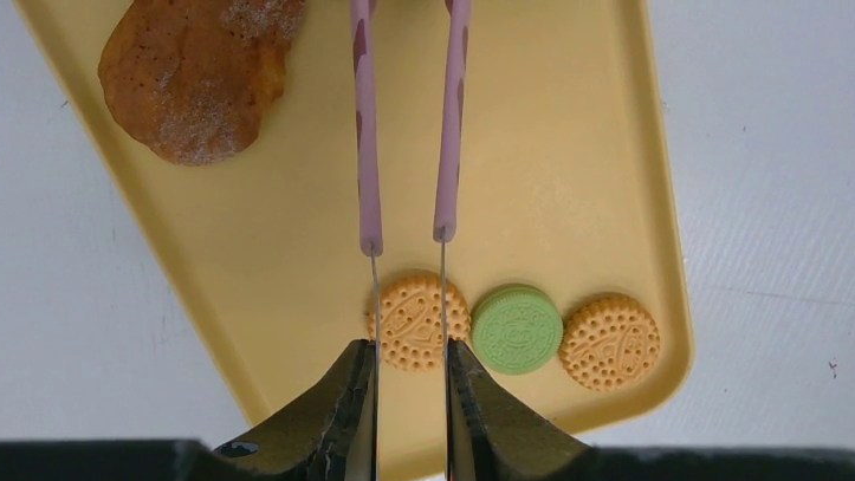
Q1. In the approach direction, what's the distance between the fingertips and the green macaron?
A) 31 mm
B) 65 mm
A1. B

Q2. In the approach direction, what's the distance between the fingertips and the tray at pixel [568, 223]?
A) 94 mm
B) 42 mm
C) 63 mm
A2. A

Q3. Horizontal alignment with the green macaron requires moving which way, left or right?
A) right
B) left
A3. A

